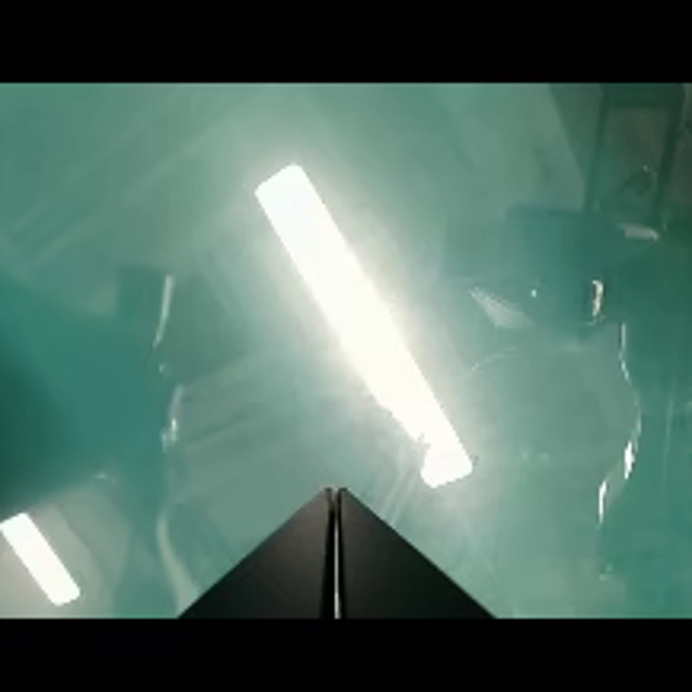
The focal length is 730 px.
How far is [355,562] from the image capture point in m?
0.125

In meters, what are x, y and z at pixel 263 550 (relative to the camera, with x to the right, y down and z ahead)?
(-0.015, 0.036, 0.128)

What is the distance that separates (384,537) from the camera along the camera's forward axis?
5.29 inches

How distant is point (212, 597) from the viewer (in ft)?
0.357

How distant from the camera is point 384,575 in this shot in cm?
11.7

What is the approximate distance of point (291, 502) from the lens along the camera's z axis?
282 millimetres

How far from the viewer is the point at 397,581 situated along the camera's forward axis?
0.115 meters

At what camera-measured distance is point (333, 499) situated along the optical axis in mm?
160

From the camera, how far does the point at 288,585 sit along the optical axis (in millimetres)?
113

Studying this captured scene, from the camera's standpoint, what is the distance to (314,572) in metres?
0.121

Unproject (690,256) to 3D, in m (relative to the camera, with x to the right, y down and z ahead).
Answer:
(0.098, -0.025, 0.218)

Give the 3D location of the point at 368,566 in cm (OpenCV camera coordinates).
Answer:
(0.4, 3.7, 12.2)

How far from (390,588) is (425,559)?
0.046 ft
